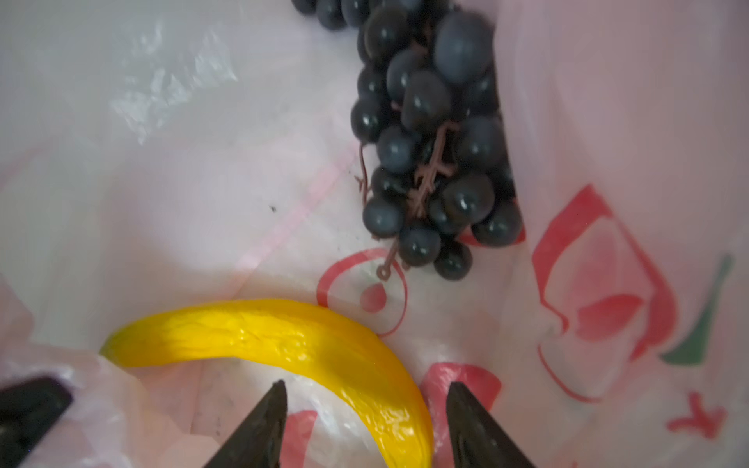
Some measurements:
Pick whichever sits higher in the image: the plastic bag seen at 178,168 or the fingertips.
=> The plastic bag seen at 178,168 is higher in the image.
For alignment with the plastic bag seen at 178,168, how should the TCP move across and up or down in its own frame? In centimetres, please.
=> The alignment correction needed for the plastic bag seen at 178,168 in the end effector's frame is 11.5 cm to the left and 5.6 cm up.
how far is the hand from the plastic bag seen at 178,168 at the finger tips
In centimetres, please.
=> The gap is 16.7 cm.
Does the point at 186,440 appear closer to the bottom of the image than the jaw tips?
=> Yes.
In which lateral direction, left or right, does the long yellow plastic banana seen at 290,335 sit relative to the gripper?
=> I'm going with left.
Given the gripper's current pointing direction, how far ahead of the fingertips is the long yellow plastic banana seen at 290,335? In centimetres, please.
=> The long yellow plastic banana seen at 290,335 is 2.9 cm ahead.
